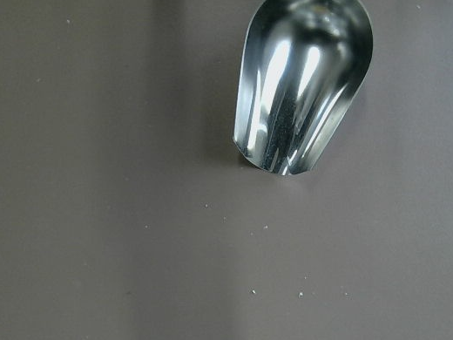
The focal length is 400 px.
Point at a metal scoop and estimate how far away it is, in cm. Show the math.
Pixel: (307, 51)
Endpoints: (241, 67), (357, 89)
Apparent span = √((357 - 241)² + (89 - 67)²) = 118 px
Physical span ≈ 9.1 cm
Distance = focal length · physical span / apparent span = 400 · 9.1 / 118 = 30.8 cm
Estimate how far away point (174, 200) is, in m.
0.342
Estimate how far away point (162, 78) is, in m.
0.345
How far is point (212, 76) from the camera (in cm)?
34.4
